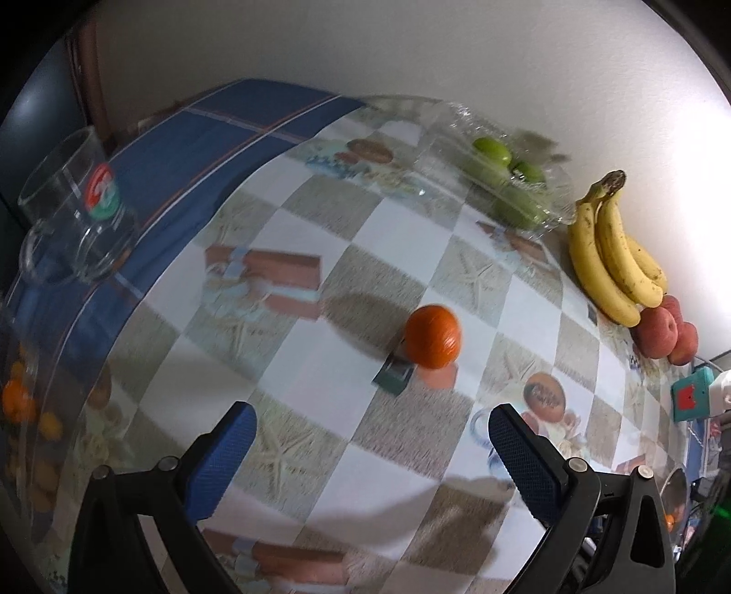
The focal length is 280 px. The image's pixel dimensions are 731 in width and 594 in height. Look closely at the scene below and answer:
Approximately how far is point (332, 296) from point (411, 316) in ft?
0.189

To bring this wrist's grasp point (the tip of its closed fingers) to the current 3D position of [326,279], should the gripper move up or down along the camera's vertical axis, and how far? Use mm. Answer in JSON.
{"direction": "up", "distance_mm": 64}

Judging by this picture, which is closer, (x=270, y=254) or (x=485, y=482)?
(x=485, y=482)

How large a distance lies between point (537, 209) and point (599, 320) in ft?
0.481

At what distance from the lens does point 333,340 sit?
180 millimetres

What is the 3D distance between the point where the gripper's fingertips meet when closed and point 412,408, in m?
0.055

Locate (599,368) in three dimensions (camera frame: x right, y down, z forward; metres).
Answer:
(0.236, 0.049, 0.215)

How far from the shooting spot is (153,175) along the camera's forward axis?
20.7 cm

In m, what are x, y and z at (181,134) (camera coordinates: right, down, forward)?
(-0.243, -0.242, 0.238)

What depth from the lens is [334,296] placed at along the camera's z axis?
191 mm

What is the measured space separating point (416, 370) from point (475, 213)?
178mm

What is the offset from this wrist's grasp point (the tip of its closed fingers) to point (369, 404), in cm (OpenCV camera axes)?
(0.0, 1.6, 3.9)

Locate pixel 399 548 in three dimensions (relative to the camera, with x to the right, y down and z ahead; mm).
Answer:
(19, 144, 135)

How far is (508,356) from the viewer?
0.657 feet

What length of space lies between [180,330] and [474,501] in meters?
0.233

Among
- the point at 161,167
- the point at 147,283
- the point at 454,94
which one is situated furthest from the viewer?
the point at 454,94

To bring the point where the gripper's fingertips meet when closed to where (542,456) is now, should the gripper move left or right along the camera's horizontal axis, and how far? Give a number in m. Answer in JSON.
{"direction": "right", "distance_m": 0.055}

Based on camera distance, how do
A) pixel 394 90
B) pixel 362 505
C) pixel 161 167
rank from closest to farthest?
pixel 362 505
pixel 161 167
pixel 394 90

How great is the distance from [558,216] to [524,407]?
0.182m

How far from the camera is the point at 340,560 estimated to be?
126 millimetres

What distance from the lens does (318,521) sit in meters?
0.135

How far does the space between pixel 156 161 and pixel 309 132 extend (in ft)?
0.619

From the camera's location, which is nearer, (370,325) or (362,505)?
(362,505)

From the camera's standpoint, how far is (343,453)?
0.155 metres

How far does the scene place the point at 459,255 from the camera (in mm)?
224

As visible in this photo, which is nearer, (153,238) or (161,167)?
(153,238)

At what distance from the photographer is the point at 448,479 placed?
15.9 centimetres
